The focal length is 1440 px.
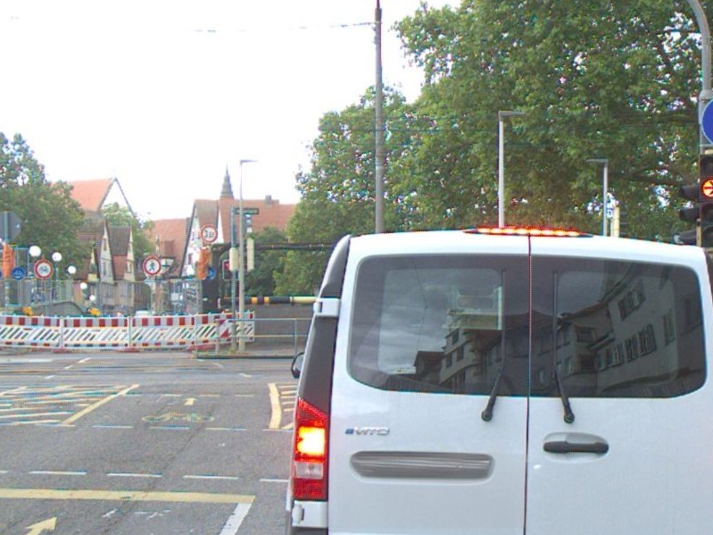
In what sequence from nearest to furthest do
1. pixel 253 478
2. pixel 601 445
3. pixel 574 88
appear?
pixel 601 445 < pixel 253 478 < pixel 574 88

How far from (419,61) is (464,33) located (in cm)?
167

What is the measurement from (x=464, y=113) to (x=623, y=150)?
5391mm

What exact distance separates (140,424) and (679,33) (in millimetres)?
37651

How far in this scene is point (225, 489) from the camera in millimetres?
12493

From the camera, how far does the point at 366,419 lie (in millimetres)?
5404

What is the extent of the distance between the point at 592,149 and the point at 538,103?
209 centimetres

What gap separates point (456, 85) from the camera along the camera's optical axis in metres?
43.9

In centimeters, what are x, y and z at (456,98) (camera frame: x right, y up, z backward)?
(305, 489, -4405)

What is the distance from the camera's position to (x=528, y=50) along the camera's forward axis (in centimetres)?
4288

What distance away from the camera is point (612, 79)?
136 ft

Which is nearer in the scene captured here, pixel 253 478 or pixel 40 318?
pixel 253 478

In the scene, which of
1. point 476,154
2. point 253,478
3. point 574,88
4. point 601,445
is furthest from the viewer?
point 476,154

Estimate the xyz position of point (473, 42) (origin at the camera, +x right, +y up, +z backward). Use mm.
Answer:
(3690, 6700, -45331)

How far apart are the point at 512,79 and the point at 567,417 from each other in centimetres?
3981

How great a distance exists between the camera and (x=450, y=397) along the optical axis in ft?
17.8

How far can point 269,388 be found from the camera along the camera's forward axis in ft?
84.2

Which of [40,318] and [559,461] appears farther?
[40,318]

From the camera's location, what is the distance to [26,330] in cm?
4647

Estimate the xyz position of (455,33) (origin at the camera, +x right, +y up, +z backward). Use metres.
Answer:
(3.09, 6.91, -45.01)

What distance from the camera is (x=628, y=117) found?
4338cm

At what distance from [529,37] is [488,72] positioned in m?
9.74
